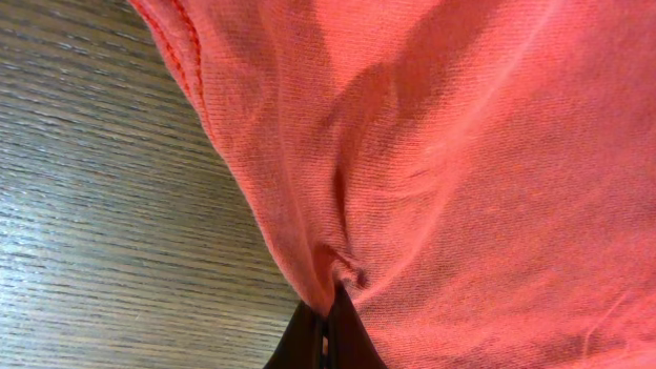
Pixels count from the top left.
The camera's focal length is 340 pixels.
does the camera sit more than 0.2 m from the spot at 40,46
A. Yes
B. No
B.
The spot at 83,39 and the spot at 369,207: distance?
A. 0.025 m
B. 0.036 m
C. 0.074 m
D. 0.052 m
C.
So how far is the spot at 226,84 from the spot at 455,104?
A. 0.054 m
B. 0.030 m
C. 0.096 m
A.
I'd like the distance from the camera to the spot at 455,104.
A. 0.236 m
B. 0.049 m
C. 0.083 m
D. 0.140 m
C.
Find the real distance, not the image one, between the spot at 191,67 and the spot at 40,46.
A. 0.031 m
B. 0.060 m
A.
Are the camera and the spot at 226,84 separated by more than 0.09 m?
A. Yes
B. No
B.
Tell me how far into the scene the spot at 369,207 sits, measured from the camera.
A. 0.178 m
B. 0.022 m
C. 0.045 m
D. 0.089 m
D.
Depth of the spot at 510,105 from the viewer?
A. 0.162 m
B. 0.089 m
B.
